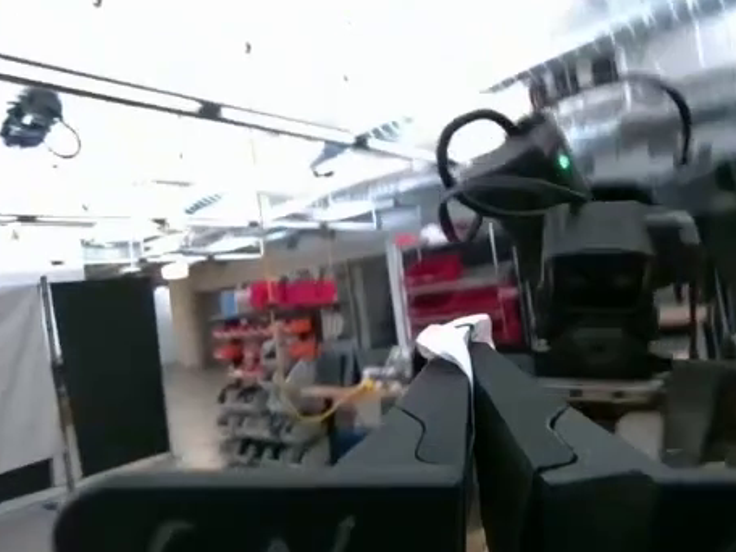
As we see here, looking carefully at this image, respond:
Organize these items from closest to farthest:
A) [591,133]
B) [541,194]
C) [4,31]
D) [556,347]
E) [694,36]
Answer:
[556,347]
[541,194]
[4,31]
[694,36]
[591,133]

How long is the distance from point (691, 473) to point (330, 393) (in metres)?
2.724

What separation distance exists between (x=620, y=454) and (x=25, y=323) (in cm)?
489.3

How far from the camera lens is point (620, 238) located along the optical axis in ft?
0.726

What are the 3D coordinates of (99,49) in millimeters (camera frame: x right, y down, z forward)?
(-1661, -1415, 3420)

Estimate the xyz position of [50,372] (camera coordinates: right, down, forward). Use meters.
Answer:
(-2.423, 0.741, 4.250)

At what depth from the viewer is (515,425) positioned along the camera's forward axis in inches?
2.68

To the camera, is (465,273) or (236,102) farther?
(465,273)

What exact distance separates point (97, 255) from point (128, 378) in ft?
4.043

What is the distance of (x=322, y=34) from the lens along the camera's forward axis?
360.1 cm

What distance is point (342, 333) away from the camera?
10.056 feet

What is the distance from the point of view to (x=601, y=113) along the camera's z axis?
4.509 m

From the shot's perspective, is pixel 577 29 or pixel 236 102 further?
pixel 236 102

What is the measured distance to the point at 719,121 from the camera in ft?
12.606

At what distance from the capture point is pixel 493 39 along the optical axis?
3.793 meters

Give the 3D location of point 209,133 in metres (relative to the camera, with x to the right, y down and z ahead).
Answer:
(-1.320, -1.204, 4.549)

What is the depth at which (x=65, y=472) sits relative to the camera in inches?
164.62

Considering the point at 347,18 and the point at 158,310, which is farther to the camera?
the point at 158,310

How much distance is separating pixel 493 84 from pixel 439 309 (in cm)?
216.2

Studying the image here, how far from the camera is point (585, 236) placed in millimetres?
227

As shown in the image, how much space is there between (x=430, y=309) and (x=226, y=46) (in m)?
2.990

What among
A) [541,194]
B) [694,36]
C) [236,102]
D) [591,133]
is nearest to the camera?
[541,194]
